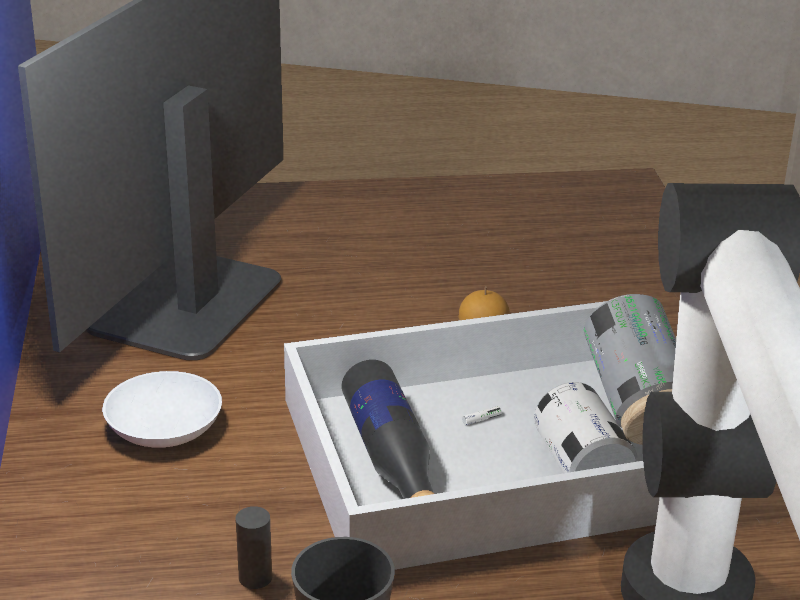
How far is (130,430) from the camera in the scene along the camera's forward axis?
61.56 inches

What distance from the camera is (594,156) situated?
12.269 feet

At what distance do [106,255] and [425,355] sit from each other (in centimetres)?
36.8

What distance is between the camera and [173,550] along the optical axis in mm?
1407

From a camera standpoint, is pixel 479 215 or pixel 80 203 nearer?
pixel 80 203

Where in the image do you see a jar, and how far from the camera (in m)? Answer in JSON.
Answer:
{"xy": [631, 355], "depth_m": 1.453}

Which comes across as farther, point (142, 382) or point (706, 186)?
point (142, 382)

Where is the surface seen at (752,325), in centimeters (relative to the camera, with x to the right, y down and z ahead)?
(26.6, 1.9, 110.2)

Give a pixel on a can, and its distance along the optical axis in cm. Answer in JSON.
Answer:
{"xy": [581, 429], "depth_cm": 146.4}

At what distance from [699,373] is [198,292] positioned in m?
0.729

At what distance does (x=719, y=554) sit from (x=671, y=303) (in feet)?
1.872

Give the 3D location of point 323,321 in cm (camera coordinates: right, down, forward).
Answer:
(-9.3, 2.6, 177.0)

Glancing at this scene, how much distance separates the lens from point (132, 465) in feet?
4.988

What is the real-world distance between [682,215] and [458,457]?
1.533 feet

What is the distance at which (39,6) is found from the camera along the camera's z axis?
14.167 ft

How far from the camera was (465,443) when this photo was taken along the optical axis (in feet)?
5.111

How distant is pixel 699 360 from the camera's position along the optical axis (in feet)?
3.994

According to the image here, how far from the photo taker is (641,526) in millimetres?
1448

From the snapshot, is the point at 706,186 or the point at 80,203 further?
the point at 80,203
